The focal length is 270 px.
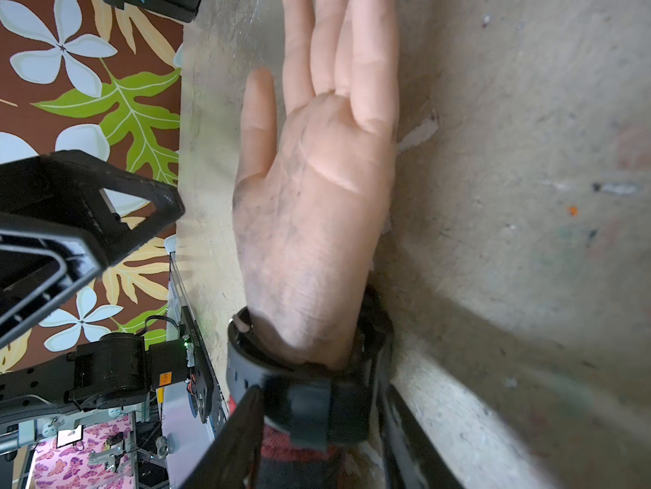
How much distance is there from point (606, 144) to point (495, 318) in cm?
5.4

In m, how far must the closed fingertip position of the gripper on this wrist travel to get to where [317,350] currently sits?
0.016

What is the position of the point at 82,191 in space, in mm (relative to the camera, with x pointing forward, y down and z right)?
(150, -27, -136)

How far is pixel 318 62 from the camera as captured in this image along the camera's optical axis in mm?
112

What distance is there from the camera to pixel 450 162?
0.342ft

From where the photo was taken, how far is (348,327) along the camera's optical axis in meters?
0.098

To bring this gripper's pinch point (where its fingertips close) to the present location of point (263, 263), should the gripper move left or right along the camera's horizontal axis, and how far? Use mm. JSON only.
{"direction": "left", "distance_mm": 24}

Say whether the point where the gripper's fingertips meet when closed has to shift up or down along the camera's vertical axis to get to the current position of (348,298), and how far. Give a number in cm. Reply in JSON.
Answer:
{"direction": "up", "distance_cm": 3.3}

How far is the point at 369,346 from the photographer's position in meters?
0.107

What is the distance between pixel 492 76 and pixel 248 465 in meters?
0.135

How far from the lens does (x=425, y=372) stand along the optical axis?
116 millimetres

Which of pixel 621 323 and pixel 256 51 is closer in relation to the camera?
pixel 621 323

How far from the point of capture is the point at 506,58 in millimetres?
89

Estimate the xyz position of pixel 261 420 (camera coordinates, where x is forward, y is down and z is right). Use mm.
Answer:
(91, 55, -21)

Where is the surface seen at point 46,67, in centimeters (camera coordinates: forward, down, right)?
(45.2, -28.1, -47.4)

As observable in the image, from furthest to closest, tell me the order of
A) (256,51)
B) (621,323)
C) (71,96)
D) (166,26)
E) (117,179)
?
(166,26) → (71,96) → (256,51) → (117,179) → (621,323)

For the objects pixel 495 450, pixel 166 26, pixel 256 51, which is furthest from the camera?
pixel 166 26

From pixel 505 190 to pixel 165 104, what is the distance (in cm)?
67.1

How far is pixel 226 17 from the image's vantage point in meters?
0.308

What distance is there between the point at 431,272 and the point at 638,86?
2.84 inches

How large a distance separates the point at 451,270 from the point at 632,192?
0.166 ft

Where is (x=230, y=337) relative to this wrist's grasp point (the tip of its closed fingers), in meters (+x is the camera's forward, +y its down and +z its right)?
(0.017, -0.015, -0.038)

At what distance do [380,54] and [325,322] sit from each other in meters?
0.082

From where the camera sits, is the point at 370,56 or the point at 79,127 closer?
the point at 370,56

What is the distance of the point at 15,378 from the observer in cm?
31.9

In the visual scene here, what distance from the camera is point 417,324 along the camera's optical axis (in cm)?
11.9

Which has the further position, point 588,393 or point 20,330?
point 20,330
